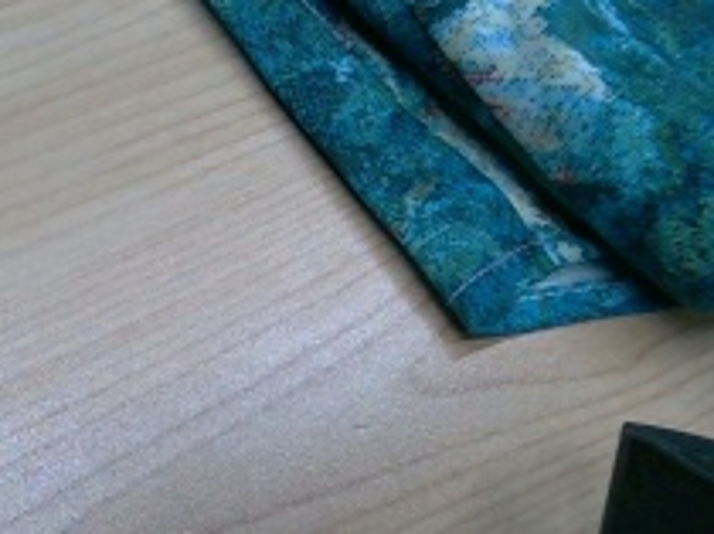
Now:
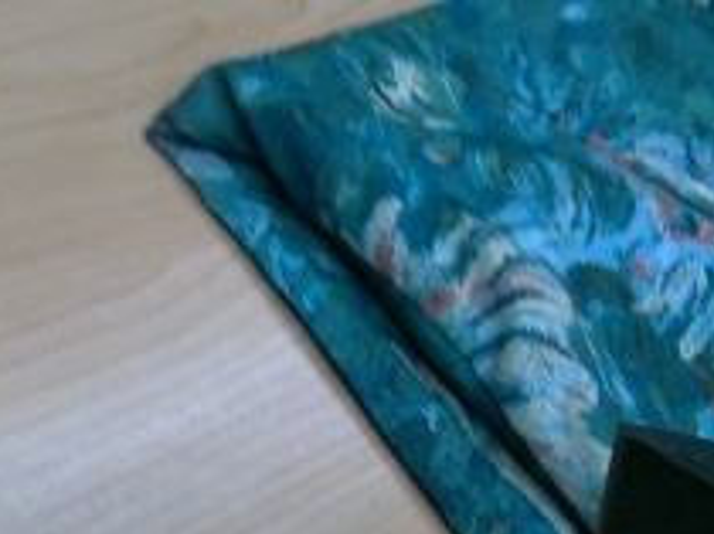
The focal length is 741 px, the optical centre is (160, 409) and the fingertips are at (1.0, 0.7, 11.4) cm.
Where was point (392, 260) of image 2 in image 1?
out of view
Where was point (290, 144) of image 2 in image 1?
out of view
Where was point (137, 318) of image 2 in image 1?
out of view
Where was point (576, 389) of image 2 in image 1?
out of view
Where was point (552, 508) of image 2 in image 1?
[501, 172]
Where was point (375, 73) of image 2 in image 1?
out of view
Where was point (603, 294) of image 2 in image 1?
out of view
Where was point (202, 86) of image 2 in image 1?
out of view
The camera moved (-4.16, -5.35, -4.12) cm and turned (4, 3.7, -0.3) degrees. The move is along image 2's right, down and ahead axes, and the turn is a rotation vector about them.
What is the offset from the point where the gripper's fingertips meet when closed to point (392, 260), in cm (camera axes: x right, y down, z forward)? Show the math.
Match in image 1: out of view, so can't triangulate
Estimated depth: about 18.3 cm
Right of the camera = (x - centre x) * depth / focal length = (392 - 160) * 18.3 / 741 = 5.7 cm
Down from the camera = (y - centre y) * depth / focal length = (260 - 409) * 18.3 / 741 = -3.7 cm
Offset = (right, down, depth) - fingertips = (5.7, -3.7, 18.3) - (1.0, 0.7, 11.4) = (4.7, -4.4, 6.9) cm
Is that point where the fingertips would close? no
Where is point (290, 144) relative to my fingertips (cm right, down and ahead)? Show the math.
Match in image 1: out of view, so can't triangulate
Estimated depth: about 20.0 cm
Right of the camera = (x - centre x) * depth / focal length = (290 - 160) * 20.0 / 741 = 3.5 cm
Down from the camera = (y - centre y) * depth / focal length = (144 - 409) * 20.0 / 741 = -7.2 cm
Offset = (right, down, depth) - fingertips = (3.5, -7.2, 20.0) - (1.0, 0.7, 11.4) = (2.5, -7.9, 8.6) cm
Is that point where the fingertips would close? no
